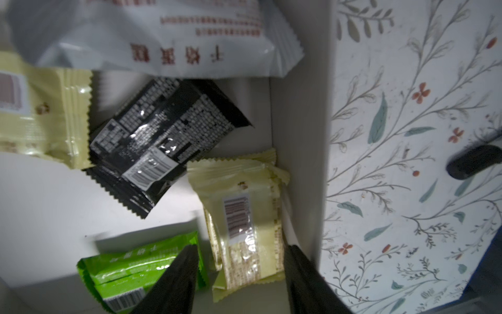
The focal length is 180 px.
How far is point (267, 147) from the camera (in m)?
0.12
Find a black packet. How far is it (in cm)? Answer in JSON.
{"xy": [175, 120], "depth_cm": 8.3}
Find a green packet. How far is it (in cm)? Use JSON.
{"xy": [119, 277], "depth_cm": 11.1}
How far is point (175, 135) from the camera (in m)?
0.09
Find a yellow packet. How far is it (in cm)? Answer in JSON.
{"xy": [44, 96], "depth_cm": 7.5}
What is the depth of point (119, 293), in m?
0.12
